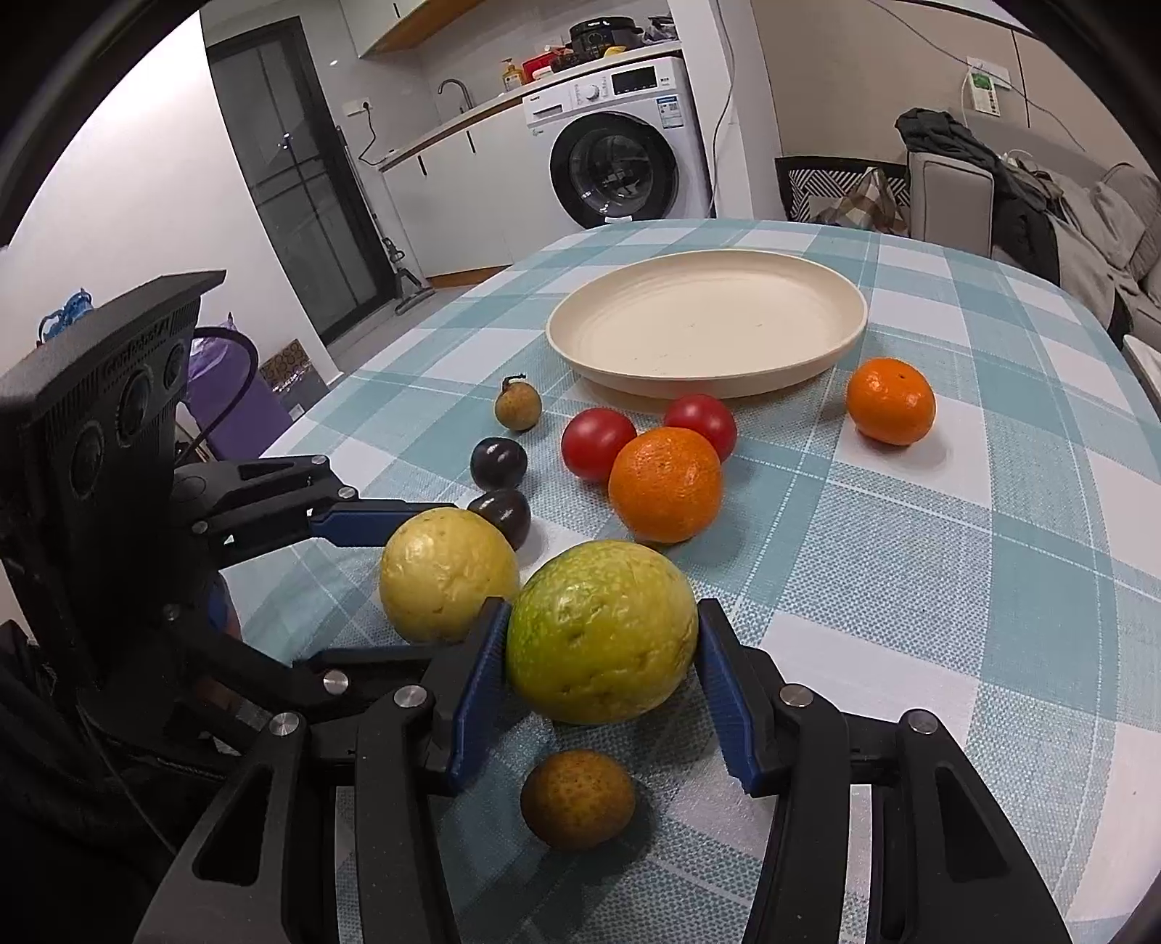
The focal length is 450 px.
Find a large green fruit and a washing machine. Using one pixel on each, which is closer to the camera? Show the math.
Large green fruit: at (602, 627), depth ≈ 9.5 cm
Washing machine: at (618, 149), depth ≈ 124.7 cm
Compare the depths: 9.5 < 124.7
Answer: large green fruit
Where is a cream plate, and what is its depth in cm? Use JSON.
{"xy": [723, 322], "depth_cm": 26.4}
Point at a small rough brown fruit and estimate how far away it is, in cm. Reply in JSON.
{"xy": [578, 798], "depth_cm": 8.6}
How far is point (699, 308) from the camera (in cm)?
28.1
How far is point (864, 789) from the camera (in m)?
0.087
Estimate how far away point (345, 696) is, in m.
0.096
